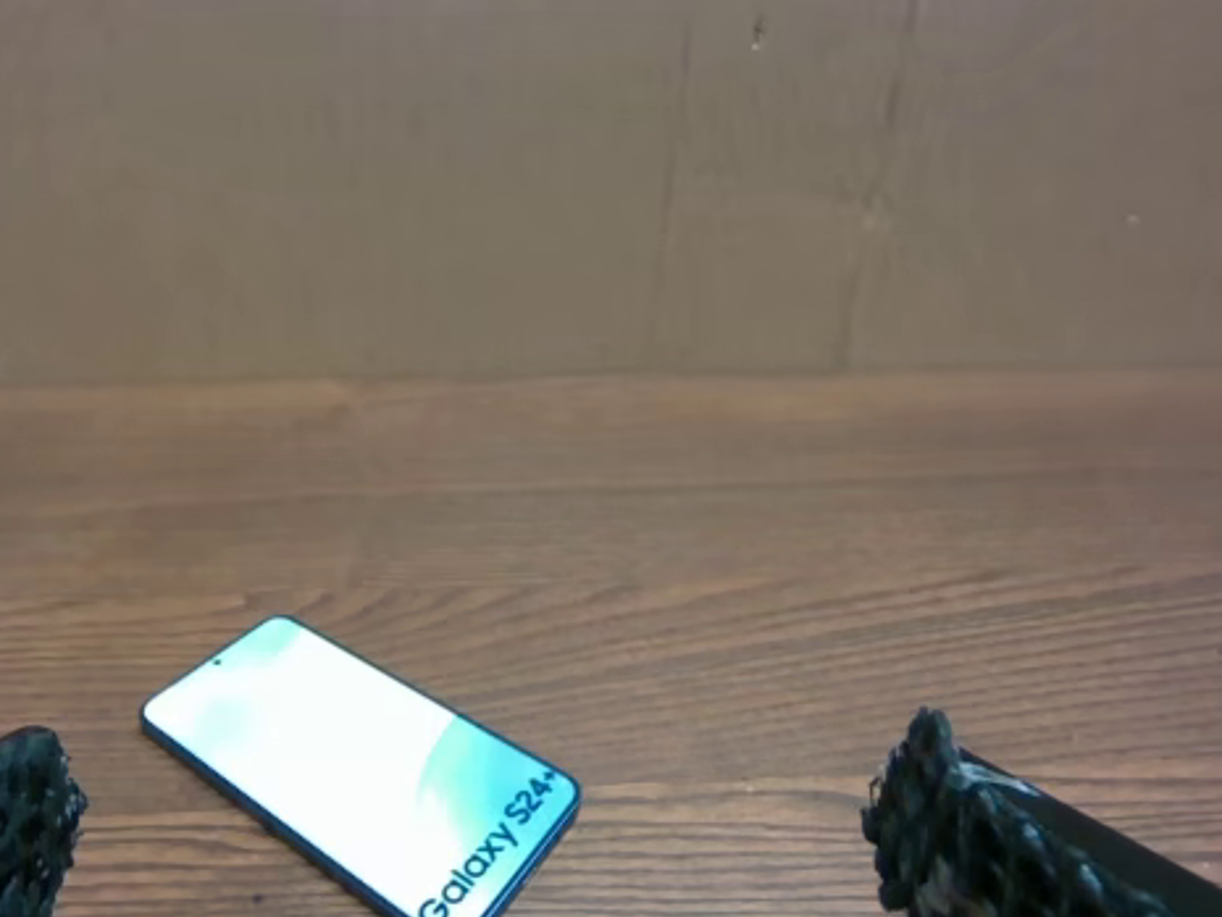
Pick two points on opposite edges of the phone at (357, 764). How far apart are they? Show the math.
True size ≈ 7.3 cm
Endpoints: (294, 848), (413, 690)
Apparent size = √((413 − 294)² + (848 − 690)²) = 198 px
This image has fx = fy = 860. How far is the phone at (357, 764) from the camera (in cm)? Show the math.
Distance = focal length × true size ÷ apparent size = 860 × 7.3 ÷ 198 = 31.7 cm
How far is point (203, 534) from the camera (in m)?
0.444
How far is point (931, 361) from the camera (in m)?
0.649
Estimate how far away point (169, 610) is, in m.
0.389
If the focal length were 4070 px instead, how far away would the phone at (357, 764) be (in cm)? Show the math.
Distance = focal length × true size ÷ apparent size = 4070 × 7.3 ÷ 198 = 150.1 cm
